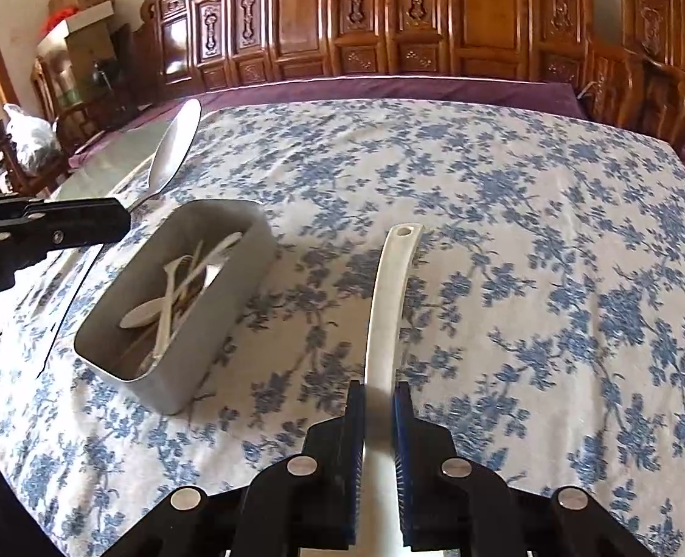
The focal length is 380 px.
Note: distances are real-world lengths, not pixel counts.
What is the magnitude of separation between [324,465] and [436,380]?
7.40 inches

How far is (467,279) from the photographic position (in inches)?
12.32

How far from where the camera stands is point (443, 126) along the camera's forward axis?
0.538m

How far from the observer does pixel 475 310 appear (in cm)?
28.8

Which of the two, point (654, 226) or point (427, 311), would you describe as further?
point (654, 226)

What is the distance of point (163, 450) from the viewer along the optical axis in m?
0.245

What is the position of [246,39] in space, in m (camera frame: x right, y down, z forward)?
(-0.431, -1.021, 1.336)

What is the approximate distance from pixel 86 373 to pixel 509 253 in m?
0.436

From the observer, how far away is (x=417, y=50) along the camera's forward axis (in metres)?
1.115

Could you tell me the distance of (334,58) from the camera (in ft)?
4.091

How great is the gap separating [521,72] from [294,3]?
35.21 inches

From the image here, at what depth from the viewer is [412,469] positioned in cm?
7.6

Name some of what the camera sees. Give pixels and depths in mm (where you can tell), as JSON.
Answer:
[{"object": "steel spoon", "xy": [175, 147]}, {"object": "white ladle", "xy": [387, 287], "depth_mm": 133}, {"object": "blue floral tablecloth", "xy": [533, 257], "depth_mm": 318}, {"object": "grey box", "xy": [235, 257], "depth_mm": 309}]

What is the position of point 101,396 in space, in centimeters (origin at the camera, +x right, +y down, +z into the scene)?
(-23.3, 10.6, 29.1)

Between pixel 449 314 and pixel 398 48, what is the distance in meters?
1.199

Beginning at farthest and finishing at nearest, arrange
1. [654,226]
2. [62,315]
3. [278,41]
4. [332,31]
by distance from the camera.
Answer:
1. [278,41]
2. [332,31]
3. [62,315]
4. [654,226]

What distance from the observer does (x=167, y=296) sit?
334mm

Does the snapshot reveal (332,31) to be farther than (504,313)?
Yes
